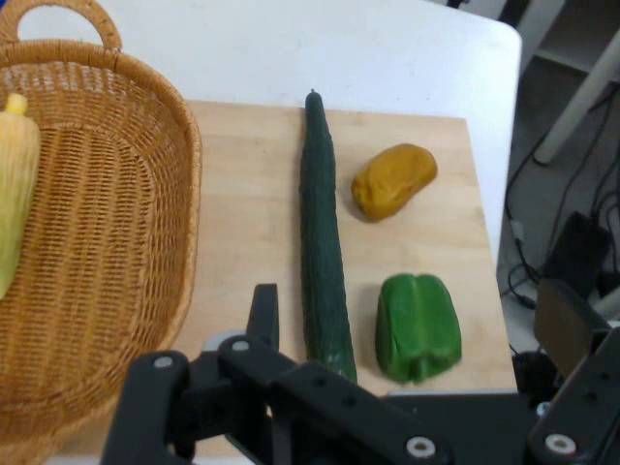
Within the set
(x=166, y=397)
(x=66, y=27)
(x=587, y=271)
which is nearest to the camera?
(x=166, y=397)

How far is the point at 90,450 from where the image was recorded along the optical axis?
0.449 m

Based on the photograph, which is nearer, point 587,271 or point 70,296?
point 70,296

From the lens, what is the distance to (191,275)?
45.2cm

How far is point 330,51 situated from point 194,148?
28.2cm

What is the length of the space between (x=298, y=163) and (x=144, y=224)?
0.557ft

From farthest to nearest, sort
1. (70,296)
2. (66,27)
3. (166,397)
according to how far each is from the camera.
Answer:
(66,27) → (70,296) → (166,397)

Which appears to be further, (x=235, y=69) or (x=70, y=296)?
(x=235, y=69)

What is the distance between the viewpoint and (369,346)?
52.2cm

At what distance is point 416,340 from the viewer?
46.7 cm

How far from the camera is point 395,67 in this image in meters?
0.714

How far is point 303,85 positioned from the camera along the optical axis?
26.70 inches

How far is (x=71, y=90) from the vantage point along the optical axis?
1.895 feet

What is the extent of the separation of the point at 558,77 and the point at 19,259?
4.940 ft

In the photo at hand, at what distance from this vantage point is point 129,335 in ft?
1.600

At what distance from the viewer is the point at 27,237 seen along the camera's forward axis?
51.9 cm

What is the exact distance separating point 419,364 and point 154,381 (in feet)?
1.250

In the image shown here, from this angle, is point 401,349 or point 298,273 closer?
point 401,349

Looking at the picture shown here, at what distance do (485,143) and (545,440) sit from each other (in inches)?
24.16

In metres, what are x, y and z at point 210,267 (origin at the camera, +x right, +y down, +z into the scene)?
(-0.092, 0.033, 0.538)

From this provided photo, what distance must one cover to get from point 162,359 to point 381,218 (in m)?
0.454

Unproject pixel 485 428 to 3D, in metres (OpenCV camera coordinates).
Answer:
(0.031, 0.036, 0.106)

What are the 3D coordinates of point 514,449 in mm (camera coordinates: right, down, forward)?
(35, 37, 100)
